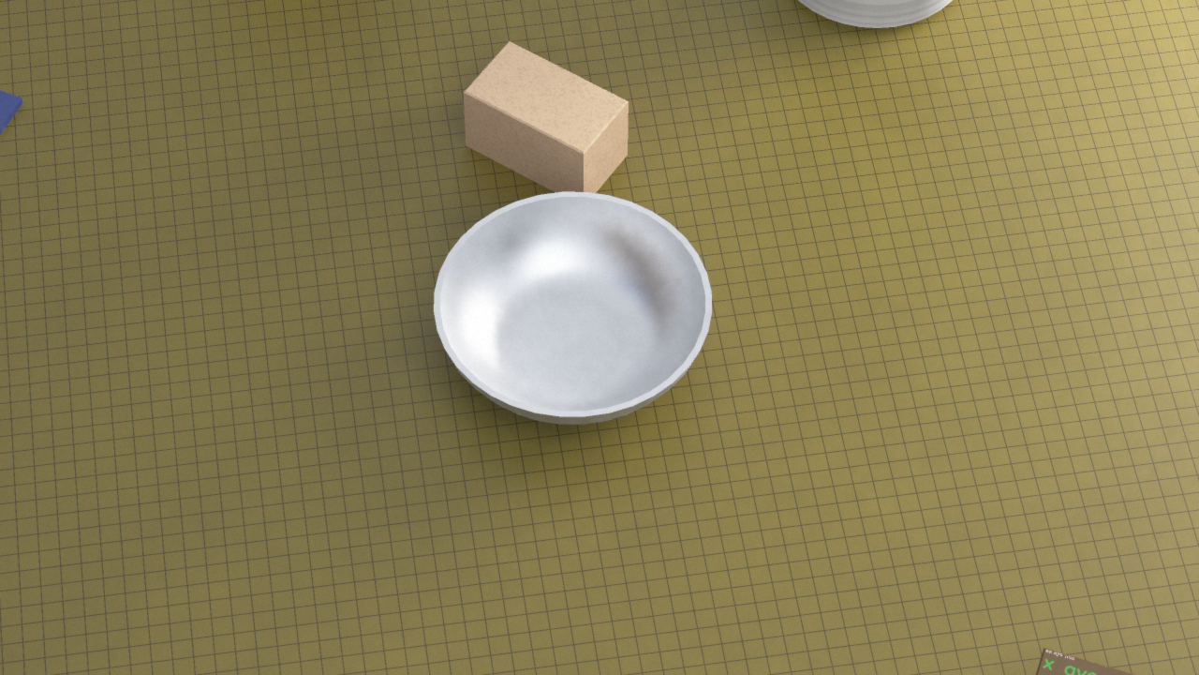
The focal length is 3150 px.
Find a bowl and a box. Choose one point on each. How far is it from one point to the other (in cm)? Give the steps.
Bowl: at (572, 307), depth ≈ 146.4 cm
Box: at (545, 122), depth ≈ 148.0 cm
Difference across the image ≈ 8.8 cm
Depth difference = 148.0 − 146.4 = 1.6 cm
Distance = √(difference across the image² + depth difference²) = √(8.8² + 1.6²) = 8.9 cm
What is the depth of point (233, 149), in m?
1.52
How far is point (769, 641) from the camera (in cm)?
136.6
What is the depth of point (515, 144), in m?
1.50
